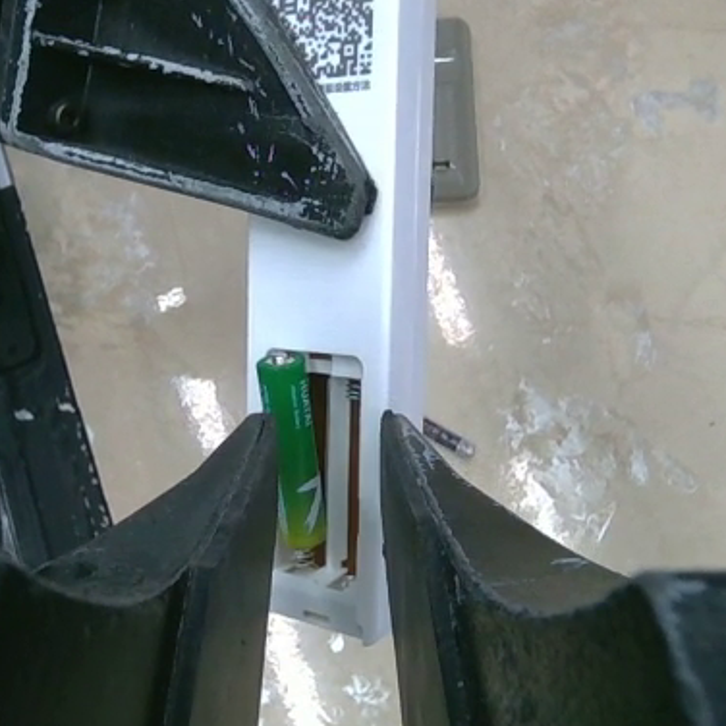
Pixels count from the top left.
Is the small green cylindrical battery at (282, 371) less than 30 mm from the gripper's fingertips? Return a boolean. True
